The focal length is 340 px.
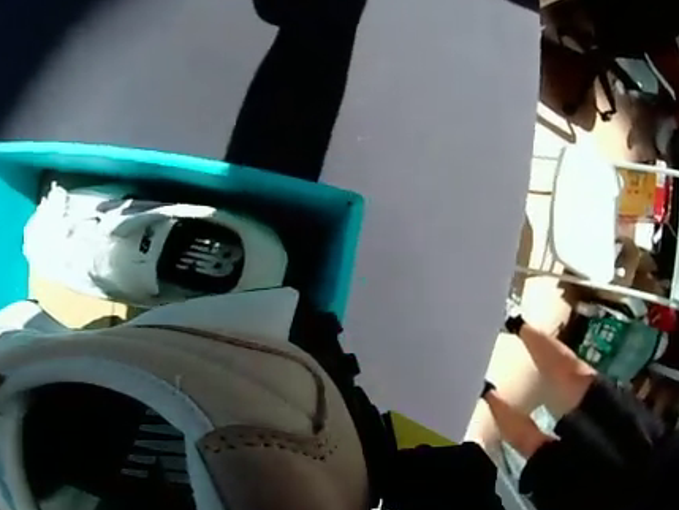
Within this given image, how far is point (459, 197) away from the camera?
35.9cm

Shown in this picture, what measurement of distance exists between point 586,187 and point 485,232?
27.38 inches

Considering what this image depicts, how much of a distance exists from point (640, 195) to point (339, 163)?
1415 millimetres

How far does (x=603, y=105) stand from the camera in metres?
1.268

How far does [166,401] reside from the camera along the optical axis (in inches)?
2.36

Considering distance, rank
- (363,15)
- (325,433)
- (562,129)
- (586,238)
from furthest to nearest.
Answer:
(562,129), (586,238), (363,15), (325,433)

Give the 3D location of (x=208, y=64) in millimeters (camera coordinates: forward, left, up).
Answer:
(308, 147, 213)

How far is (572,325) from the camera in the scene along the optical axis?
50.83 inches

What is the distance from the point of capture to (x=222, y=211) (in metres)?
0.239

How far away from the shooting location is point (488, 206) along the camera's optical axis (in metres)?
0.366

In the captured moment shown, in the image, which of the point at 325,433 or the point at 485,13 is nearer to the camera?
the point at 325,433

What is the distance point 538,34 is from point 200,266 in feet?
1.864

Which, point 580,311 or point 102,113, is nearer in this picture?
point 102,113

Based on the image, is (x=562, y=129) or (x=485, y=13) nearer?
(x=485, y=13)

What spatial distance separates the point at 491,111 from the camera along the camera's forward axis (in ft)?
1.184

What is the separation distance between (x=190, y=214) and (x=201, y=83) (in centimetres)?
18.3

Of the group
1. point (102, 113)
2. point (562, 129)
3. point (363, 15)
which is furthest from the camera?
point (562, 129)

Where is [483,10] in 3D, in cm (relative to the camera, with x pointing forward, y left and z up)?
(35.4, -19.7, 36.0)

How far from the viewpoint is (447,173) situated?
355 millimetres

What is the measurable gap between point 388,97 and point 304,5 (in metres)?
0.160

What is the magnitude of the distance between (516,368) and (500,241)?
3.903 ft

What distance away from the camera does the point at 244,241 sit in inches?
8.88

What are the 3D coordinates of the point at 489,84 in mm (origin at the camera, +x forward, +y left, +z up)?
(359, -187, 223)
